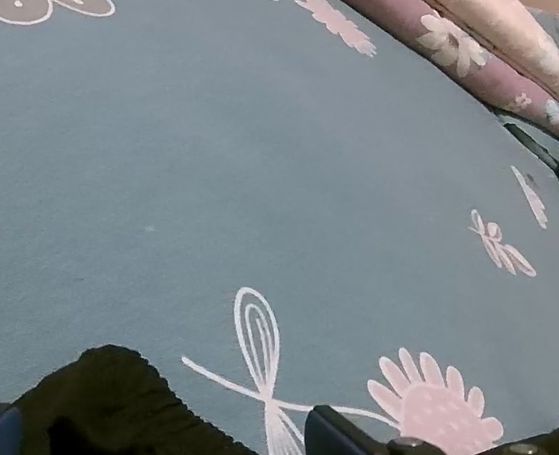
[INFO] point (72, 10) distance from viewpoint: 14 inches.
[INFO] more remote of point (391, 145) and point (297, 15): Point (297, 15).
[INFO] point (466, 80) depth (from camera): 39 inches.
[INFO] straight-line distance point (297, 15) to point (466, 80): 19 inches.
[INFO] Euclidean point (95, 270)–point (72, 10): 10 inches.
